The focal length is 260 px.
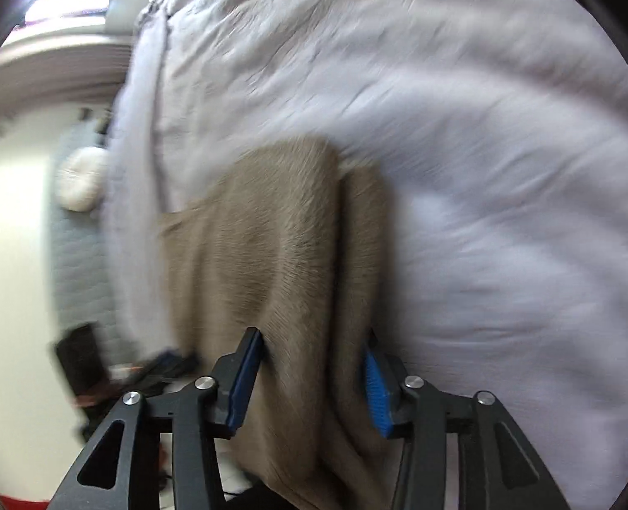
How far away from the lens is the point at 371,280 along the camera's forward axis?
0.331 ft

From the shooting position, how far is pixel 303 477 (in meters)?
0.097

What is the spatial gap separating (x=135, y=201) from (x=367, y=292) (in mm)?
501

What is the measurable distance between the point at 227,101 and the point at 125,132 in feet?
1.930

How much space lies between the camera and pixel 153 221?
33.8cm

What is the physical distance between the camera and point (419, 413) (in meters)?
0.061

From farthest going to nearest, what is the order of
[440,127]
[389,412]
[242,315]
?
[242,315] > [440,127] > [389,412]

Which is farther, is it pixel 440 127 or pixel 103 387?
pixel 103 387

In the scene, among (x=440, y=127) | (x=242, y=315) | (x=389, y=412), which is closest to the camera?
(x=389, y=412)

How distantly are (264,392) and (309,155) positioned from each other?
4.34 inches

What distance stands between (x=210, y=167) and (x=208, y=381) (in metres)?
0.220

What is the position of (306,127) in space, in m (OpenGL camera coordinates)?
(-0.005, 0.081, -0.148)

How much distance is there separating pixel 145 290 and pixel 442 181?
0.533 m

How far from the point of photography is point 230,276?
0.140 meters

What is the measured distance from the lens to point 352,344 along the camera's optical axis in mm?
98

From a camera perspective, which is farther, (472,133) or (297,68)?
(297,68)

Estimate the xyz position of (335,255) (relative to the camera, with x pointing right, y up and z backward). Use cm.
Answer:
(0.9, 0.0, -10.5)

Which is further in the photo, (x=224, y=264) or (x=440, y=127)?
(x=224, y=264)

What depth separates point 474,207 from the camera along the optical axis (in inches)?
3.33

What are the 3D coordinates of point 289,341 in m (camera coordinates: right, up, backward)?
(-0.010, -0.035, -0.099)

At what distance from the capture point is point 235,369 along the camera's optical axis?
8.4cm

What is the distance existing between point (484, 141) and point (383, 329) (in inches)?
3.76

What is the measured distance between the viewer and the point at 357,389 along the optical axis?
99mm
